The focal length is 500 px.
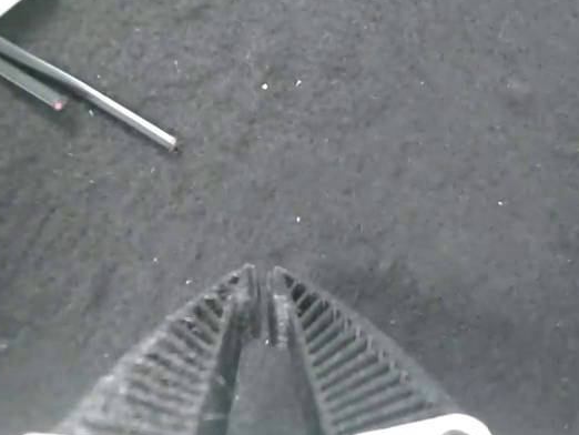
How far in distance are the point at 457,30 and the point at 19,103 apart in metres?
0.143

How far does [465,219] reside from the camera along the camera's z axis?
0.516 ft

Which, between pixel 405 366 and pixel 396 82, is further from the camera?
pixel 396 82

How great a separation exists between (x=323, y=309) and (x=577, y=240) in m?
0.093

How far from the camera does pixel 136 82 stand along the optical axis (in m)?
0.163

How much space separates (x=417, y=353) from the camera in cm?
15.1

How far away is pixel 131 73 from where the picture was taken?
16.4cm

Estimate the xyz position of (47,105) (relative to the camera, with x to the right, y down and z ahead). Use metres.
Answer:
(-0.076, -0.035, 0.162)

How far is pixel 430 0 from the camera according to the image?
0.554 feet

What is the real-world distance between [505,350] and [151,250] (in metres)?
0.111

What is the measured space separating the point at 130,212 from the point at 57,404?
0.059 meters

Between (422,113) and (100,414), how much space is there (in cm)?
12.6

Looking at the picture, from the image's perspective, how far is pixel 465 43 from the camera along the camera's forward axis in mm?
166

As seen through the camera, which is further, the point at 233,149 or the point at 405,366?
the point at 233,149

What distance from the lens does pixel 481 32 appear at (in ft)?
0.548

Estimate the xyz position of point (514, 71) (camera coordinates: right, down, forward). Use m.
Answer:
(0.074, -0.048, 0.165)

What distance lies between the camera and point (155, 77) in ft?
0.537

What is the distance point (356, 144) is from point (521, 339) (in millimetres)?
78

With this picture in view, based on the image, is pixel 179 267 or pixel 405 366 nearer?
pixel 405 366

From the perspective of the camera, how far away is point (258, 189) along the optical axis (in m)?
0.158

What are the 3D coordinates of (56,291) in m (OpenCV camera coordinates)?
(-0.070, 0.022, 0.153)
